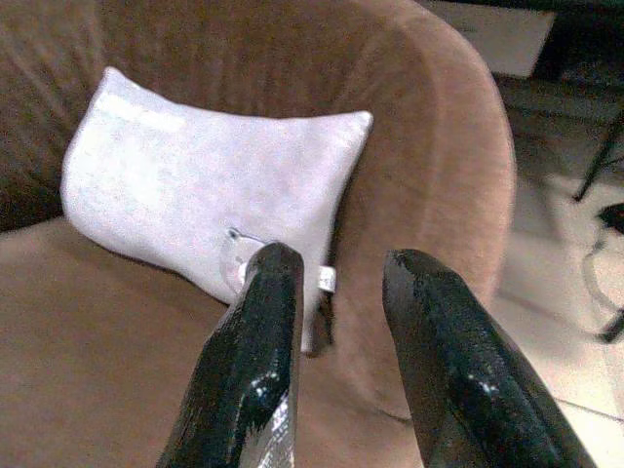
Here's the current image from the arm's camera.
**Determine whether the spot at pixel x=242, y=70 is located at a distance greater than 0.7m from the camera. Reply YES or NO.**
NO

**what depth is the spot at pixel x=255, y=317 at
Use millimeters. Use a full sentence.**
The spot at pixel x=255, y=317 appears at a camera distance of 64mm.

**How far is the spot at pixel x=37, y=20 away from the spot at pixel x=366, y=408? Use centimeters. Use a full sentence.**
The real-world distance between the spot at pixel x=37, y=20 and the spot at pixel x=366, y=408 is approximately 66.9cm.

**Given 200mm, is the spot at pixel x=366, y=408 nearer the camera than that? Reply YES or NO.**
NO

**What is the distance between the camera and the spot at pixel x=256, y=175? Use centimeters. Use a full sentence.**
The distance between the lens and the spot at pixel x=256, y=175 is 41.2cm.

